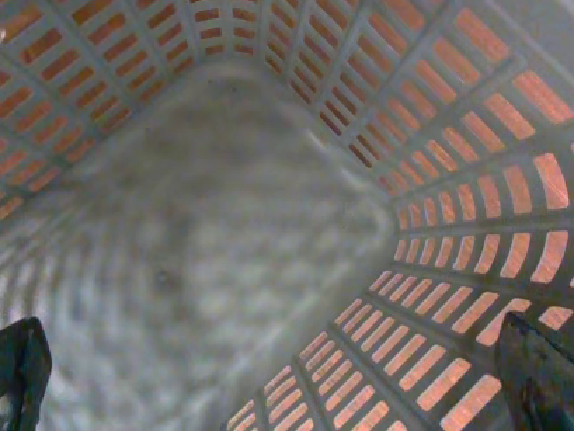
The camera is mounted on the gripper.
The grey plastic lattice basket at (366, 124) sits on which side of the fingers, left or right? right
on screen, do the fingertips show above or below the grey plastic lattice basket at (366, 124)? below
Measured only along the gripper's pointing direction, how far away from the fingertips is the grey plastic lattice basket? 9.3 in
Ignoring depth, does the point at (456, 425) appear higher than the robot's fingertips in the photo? no
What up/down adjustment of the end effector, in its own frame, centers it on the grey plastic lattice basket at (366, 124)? down by 1.4 in
